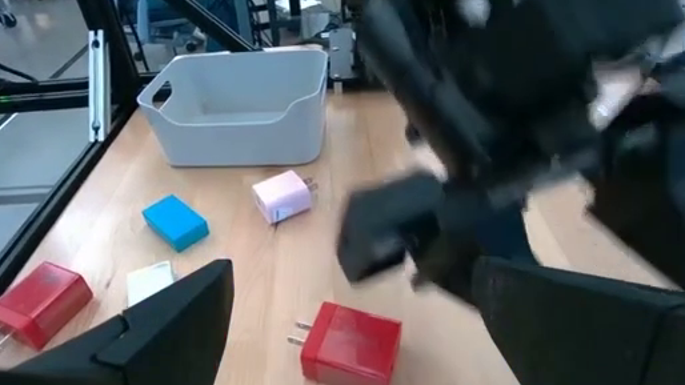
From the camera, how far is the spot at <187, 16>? Approximately 57.2 centimeters.
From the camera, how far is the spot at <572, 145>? Approximately 18.4 centimeters.
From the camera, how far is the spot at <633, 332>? Approximately 6.3 centimeters.
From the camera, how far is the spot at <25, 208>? Approximately 178.8 centimeters.
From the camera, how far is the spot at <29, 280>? Approximately 32.2 centimeters.
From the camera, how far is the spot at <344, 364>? Approximately 26.0 centimeters.
